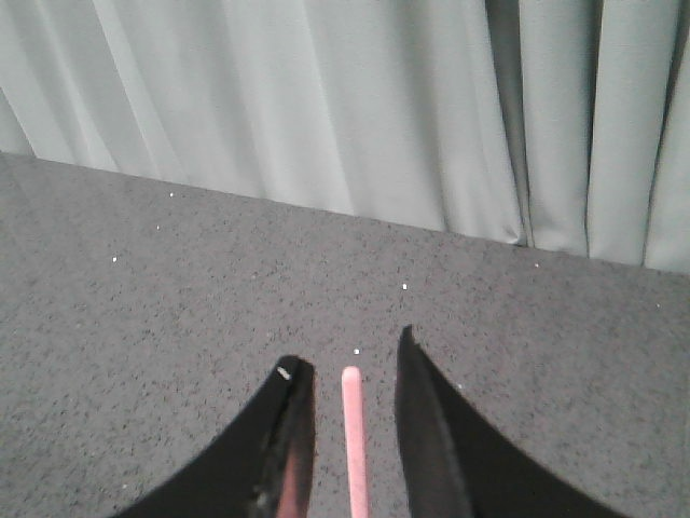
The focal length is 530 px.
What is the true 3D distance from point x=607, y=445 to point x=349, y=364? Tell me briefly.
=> Just about 7.9 in.
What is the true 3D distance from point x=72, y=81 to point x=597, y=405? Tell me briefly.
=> Just about 29.3 in.
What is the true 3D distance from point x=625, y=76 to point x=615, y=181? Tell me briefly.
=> Just about 3.8 in.
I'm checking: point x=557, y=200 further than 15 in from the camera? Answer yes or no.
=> yes
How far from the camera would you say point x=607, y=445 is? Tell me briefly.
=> Approximately 14.7 in.
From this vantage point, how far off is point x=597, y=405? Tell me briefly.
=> Estimated at 15.8 in.
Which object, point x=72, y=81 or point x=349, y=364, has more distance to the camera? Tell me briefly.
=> The farther one is point x=72, y=81.
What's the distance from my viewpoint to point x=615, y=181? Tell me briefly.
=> About 18.9 in.
